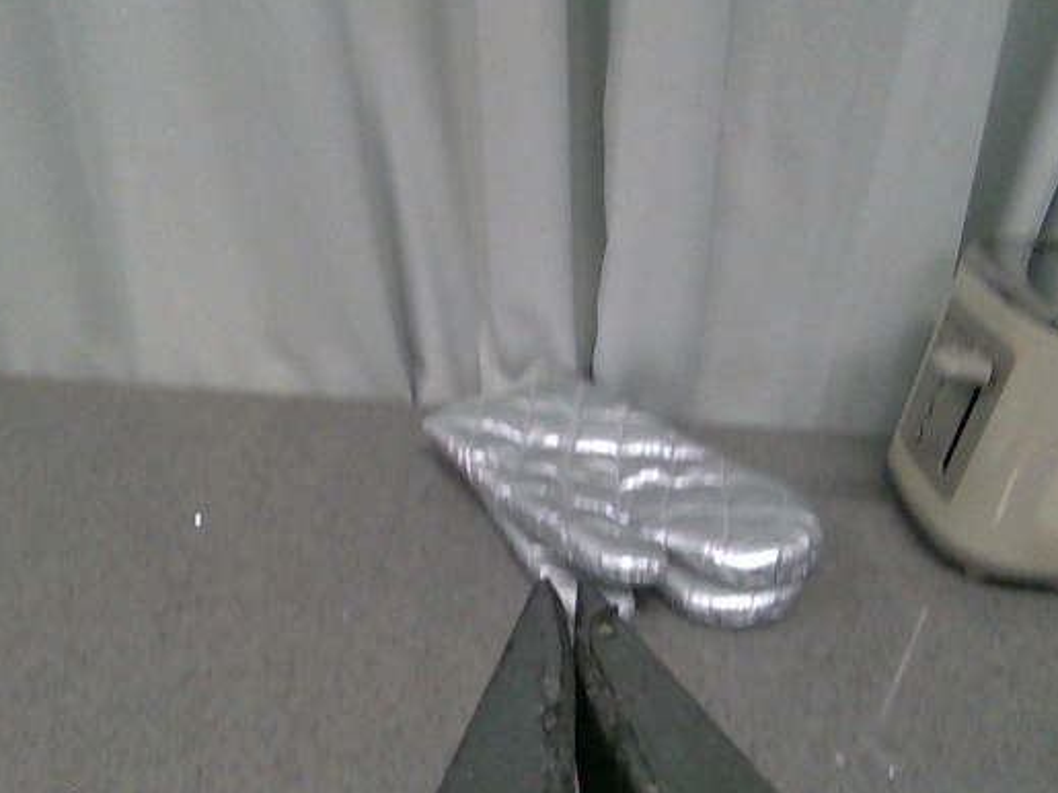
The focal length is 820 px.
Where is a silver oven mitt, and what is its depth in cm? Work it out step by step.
Pixel: (600, 492)
Edges: (431, 414), (793, 595)
Apparent size = sqrt((793 - 431)**2 + (595 - 414)**2) = 405 px
Actual size ~ 28.0 cm
Depth = focal length * actual size / apparent size = 820 * 28.0 / 405 = 56.7 cm
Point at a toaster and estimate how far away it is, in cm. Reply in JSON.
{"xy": [1011, 450], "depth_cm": 48.2}
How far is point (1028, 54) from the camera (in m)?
0.538
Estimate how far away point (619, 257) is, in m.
0.607
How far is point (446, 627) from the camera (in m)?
0.491
